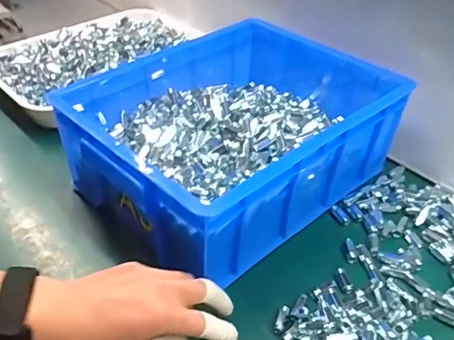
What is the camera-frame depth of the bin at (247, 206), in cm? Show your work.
Edges: (90, 204), (414, 83)
True size across the view ~ 42.3 cm
Size in the image = sqrt((414 - 90)**2 + (204 - 83)**2) = 346 px
Focal length ~ 470 px
Depth = focal length * true size / size in the image = 470 * 42.3 / 346 = 57.5 cm
